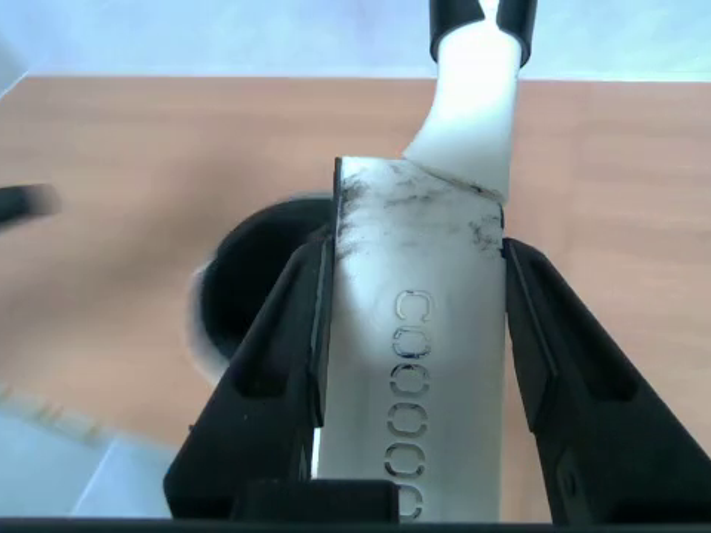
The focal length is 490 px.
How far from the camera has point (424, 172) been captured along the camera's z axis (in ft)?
0.446

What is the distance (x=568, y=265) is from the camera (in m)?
0.464

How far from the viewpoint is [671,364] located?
394mm

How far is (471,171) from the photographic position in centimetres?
13.4

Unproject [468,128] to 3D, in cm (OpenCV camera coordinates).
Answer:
(3.2, -4.0, 13.7)

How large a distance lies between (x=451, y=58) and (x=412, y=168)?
0.037 m

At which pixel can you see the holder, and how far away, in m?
(243, 282), 0.327 m

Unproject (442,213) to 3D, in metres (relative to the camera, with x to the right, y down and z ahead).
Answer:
(0.023, -0.014, 0.130)

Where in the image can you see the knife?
(414,326)

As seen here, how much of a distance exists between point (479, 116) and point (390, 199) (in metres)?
0.036

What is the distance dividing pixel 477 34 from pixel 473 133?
0.107 feet

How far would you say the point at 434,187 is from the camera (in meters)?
0.134

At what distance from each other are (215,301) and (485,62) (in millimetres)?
235

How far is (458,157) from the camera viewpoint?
135mm

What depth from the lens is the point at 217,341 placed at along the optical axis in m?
0.308

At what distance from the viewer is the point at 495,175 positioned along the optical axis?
0.135 meters
